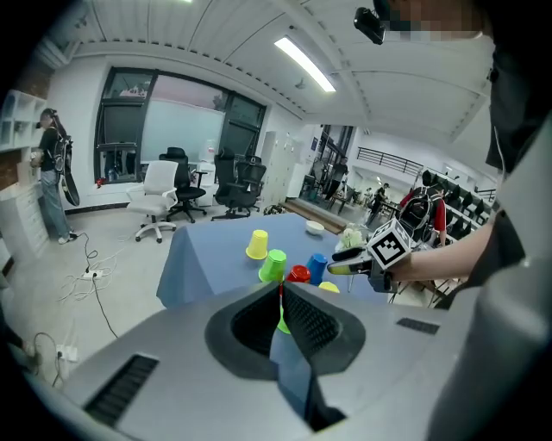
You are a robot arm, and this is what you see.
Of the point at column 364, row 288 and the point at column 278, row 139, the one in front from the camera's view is the point at column 364, row 288.
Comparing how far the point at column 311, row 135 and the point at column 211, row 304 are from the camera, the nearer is the point at column 211, row 304.
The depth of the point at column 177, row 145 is 6.6 ft.
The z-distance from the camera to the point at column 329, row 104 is 8.0 ft.
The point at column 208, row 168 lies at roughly 7.1 ft from the camera.
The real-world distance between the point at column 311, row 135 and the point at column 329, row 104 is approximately 4.9 ft.
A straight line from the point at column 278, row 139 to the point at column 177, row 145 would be 7.2 ft long.
